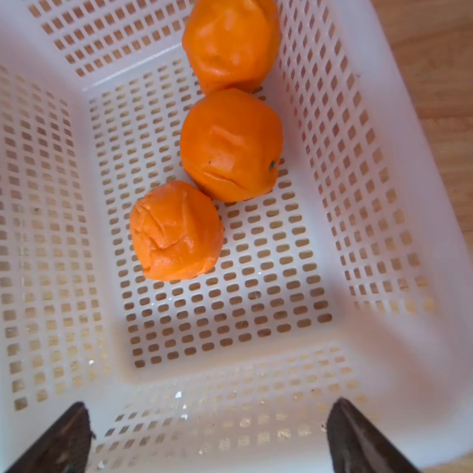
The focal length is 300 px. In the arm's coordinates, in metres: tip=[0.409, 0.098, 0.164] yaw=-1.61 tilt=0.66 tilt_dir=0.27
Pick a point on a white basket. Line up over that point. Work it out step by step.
White basket: pixel (337, 304)
Spot straight below the gripper: (256, 346)
Gap right in the picture ≈ 0.061 m
Gap up in the picture ≈ 0.031 m
Picture right, in the arm's axes = (cos(yaw), sin(yaw)) = (cos(-1.61), sin(-1.61)) = (-0.039, -0.999)
Picture up, in the arm's axes = (-sin(yaw), cos(yaw)) = (0.999, -0.039)
Move = gap right × picture right + gap up × picture up = 0.061 × (-0.039, -0.999) + 0.031 × (0.999, -0.039) = (0.029, -0.062) m
New position = tip + move = (0.409, 0.098) + (0.029, -0.062) = (0.438, 0.036) m
Length of the move = √(0.029² + (-0.062)²) = 0.068 m
Already lined up (within 0.02 m)? 0.068 ≥ 0.02, so no
